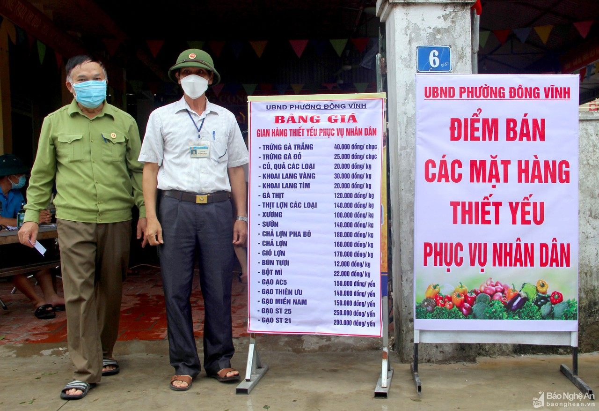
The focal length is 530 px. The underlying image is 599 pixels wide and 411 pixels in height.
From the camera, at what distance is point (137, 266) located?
24.3 feet

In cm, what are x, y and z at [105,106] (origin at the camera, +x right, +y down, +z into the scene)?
(-127, -65, 346)

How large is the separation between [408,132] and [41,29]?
4752mm

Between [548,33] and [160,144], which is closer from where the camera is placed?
[160,144]

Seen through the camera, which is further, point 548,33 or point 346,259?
point 548,33

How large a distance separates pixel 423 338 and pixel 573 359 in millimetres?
899

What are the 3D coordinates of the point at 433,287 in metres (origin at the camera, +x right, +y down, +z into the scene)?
(0.80, 0.49, 3.15)

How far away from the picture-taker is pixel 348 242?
3.21 meters

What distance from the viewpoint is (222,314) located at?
10.9 feet

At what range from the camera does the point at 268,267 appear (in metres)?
3.30

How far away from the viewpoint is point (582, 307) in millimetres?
3719

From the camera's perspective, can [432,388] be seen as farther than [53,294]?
No

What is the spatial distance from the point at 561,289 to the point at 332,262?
4.43 feet

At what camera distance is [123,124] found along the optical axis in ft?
11.5

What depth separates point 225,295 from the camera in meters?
3.35

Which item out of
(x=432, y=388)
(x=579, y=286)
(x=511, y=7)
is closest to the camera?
(x=432, y=388)

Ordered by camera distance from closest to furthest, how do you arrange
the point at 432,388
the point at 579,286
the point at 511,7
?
the point at 432,388, the point at 579,286, the point at 511,7

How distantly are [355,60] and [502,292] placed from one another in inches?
325

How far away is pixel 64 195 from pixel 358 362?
7.29 ft

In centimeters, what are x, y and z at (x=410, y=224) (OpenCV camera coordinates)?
(76, 13, 360)

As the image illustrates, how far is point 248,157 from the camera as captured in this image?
136 inches

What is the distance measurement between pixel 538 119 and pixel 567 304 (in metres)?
1.10

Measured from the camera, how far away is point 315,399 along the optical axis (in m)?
3.01
